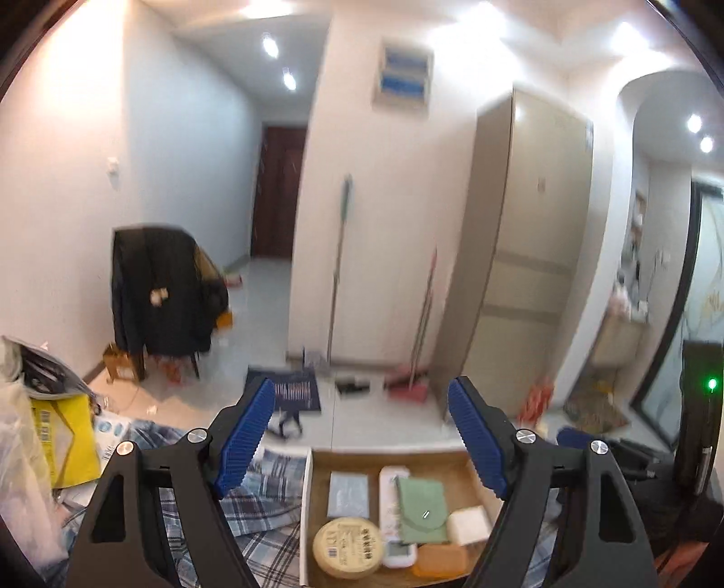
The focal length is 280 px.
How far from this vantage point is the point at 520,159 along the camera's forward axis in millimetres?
923

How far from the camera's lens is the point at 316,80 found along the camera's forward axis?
2343 mm

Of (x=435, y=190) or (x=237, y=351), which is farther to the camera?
(x=237, y=351)

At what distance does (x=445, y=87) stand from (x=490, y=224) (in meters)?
0.905

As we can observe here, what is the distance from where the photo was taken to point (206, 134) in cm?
205.9

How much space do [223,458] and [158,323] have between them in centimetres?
136.0

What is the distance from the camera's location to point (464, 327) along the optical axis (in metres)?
1.330

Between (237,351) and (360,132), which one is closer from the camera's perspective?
(360,132)

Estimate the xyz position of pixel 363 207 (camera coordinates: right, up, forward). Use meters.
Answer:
(0.007, 0.536, 1.463)

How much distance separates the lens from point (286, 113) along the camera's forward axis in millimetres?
3323

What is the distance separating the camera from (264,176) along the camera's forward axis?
12.121 feet

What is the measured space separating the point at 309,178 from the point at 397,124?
1.913ft

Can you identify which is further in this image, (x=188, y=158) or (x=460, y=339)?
(x=188, y=158)

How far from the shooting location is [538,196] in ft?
3.197

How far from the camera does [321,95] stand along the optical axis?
4.018 ft

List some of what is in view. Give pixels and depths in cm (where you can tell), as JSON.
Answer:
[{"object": "dark jacket", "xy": [158, 294], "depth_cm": 104.0}, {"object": "fridge", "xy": [524, 253], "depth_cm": 107.1}, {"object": "white remote", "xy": [392, 479], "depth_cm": 30.3}, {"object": "yellow bag", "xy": [64, 434]}, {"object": "grey-blue packet", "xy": [348, 494], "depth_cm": 27.2}, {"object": "orange case", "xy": [440, 560]}]

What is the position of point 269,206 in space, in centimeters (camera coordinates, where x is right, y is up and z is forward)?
(-139.9, 148.7, 385.3)

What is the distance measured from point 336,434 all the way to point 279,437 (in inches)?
11.18
